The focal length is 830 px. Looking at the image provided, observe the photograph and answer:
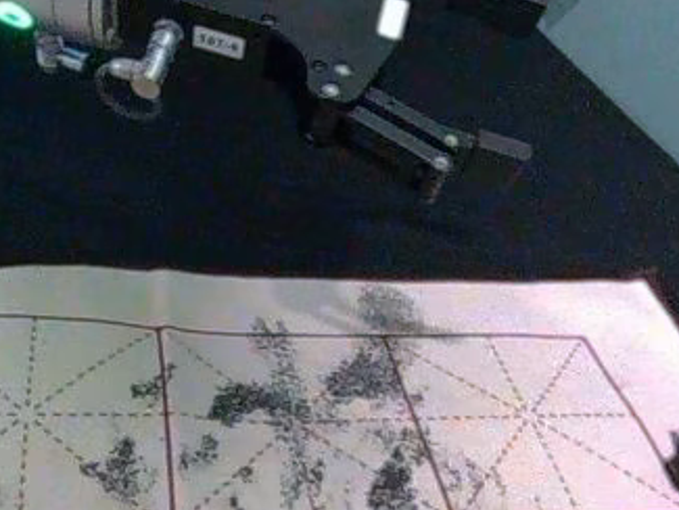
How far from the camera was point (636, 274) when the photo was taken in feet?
1.46

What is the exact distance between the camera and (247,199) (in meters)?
0.43

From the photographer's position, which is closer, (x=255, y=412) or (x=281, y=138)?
(x=255, y=412)

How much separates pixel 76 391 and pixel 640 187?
1.250ft

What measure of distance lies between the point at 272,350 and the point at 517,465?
10.7cm

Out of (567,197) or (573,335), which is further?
(567,197)

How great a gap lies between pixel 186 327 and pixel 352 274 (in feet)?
0.30

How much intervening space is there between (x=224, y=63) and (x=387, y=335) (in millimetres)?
137

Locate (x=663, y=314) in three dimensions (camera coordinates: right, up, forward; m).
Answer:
(0.160, -0.031, 0.421)

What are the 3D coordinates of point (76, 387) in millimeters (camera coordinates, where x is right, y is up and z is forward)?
(-99, -50, 299)

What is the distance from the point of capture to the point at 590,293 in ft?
1.39

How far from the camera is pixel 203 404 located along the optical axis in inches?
12.05

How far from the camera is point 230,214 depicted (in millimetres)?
415

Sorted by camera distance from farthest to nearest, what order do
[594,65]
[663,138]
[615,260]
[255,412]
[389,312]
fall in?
[594,65]
[663,138]
[615,260]
[389,312]
[255,412]

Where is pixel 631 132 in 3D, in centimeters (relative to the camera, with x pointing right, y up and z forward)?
(20.2, 8.3, 60.1)

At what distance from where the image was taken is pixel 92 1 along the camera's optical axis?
0.28 metres

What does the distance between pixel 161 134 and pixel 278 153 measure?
0.218 ft

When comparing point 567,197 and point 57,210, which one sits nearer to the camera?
point 57,210

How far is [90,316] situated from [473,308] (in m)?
0.17

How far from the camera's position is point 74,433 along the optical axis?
0.923ft

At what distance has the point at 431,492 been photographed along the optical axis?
0.29m

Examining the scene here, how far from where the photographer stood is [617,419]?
349 mm

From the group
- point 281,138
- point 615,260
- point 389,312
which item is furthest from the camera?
point 281,138
